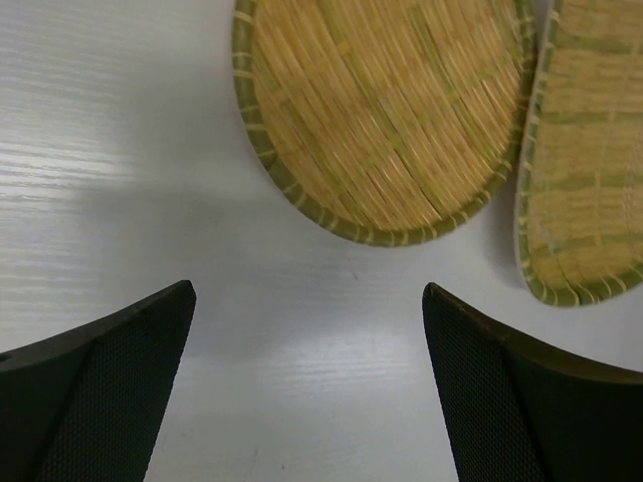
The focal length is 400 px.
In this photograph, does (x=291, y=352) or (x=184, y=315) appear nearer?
(x=184, y=315)

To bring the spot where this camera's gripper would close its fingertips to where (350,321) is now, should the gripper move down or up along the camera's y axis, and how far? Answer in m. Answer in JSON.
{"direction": "down", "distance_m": 0.030}

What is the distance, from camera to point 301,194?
0.189 metres

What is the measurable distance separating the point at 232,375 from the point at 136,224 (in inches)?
3.72

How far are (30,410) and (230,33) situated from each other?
0.169 meters

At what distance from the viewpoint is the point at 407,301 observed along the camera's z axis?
0.825 ft

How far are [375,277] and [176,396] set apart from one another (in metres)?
0.128

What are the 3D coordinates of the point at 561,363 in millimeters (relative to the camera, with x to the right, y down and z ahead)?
(46, 23, 75)

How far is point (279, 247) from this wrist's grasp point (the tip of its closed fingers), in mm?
65

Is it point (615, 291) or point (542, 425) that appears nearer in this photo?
point (542, 425)

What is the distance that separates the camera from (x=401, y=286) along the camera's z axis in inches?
9.72

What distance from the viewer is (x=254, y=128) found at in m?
0.172

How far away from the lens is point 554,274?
0.269 metres

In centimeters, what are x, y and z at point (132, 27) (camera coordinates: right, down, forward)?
(-8.0, -9.2, 16.4)

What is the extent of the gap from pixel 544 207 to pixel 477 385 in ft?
0.724

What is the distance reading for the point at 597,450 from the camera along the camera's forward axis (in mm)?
57

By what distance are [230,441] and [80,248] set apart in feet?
0.433

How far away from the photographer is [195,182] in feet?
0.614

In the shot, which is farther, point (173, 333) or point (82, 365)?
point (173, 333)

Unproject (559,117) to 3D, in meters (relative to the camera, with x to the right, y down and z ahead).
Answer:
(0.156, -0.083, 0.256)

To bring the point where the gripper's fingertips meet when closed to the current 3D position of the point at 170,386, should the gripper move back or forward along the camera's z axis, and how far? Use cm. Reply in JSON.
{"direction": "back", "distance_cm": 2.3}

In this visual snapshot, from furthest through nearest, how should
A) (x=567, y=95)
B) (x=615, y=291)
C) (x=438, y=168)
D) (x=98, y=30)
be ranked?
(x=615, y=291), (x=567, y=95), (x=438, y=168), (x=98, y=30)

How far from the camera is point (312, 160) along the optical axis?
7.68 inches

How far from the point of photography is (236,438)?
8.78 inches

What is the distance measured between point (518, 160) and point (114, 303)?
23.4 cm

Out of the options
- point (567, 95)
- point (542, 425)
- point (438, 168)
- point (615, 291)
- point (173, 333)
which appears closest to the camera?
point (542, 425)

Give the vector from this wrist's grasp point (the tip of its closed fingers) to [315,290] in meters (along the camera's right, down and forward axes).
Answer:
(0.003, 0.009, 0.074)
